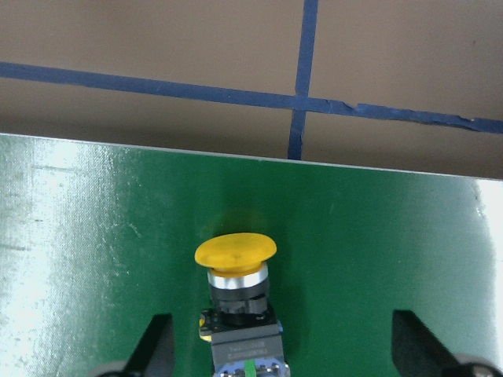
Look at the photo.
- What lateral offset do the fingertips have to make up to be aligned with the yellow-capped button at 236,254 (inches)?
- left 0.8 inches
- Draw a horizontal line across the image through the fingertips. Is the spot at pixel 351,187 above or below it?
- above
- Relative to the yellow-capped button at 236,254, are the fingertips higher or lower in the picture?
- lower
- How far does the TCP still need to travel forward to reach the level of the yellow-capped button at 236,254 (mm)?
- ~16 millimeters
